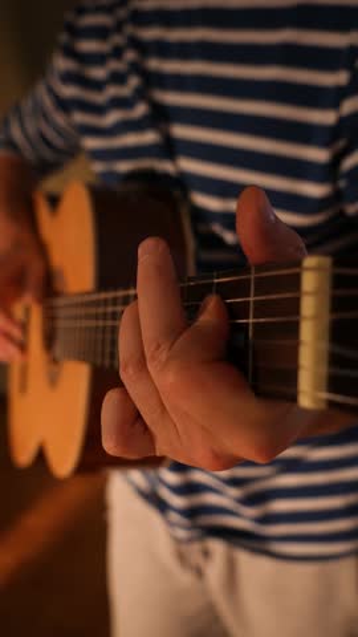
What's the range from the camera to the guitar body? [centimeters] About 96.1 cm.
